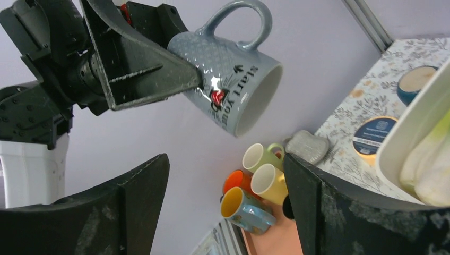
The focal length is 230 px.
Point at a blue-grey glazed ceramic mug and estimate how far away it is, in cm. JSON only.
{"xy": [233, 79], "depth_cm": 16.1}
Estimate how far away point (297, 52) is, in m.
0.646
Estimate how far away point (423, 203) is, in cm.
32.1
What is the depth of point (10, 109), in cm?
23.8
